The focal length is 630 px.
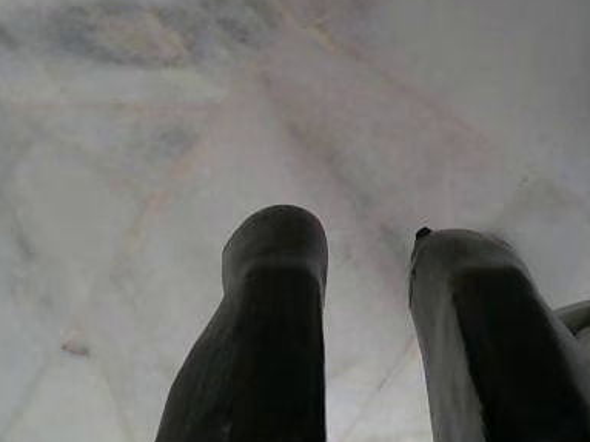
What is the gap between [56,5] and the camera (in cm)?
67.7

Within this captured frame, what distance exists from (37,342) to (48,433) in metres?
0.099

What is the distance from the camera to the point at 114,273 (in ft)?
2.237

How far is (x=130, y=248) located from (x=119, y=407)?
170 mm

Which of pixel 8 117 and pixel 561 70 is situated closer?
pixel 561 70

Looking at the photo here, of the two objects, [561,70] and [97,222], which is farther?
[97,222]

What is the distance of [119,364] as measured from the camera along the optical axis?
687 mm

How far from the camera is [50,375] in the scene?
0.702 meters

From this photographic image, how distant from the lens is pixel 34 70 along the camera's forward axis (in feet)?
2.248

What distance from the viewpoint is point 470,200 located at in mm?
611

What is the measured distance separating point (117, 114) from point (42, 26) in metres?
0.133

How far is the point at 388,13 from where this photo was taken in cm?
61.5

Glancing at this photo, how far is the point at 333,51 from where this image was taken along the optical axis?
0.627 meters

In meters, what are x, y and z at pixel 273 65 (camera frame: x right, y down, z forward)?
(-0.022, -0.160, 0.637)

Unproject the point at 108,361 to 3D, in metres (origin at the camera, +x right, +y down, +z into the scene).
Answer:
(-0.200, 0.149, 0.689)

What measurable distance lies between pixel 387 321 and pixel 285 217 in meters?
0.549

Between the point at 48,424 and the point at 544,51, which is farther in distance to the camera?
the point at 48,424

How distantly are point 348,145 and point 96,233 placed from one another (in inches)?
11.31

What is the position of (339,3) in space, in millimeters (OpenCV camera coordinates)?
(45, -220, 623)

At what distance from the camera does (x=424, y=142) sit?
61.6cm

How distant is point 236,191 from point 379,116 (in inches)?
6.52
